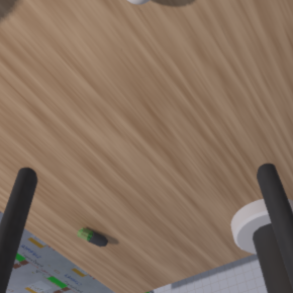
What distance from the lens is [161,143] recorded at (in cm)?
39.7

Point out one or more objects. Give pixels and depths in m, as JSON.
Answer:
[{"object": "plug", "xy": [92, 237], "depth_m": 0.482}]

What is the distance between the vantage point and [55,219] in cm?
47.4

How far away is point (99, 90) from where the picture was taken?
350mm

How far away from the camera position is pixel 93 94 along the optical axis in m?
0.353

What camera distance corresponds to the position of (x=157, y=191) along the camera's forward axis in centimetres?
44.6

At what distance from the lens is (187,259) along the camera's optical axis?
0.541 meters

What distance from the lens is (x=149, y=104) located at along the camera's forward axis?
1.190 ft

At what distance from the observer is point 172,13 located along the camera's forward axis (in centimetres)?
30.3

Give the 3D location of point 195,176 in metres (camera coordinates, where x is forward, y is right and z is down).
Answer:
(0.431, 0.054, 0.033)
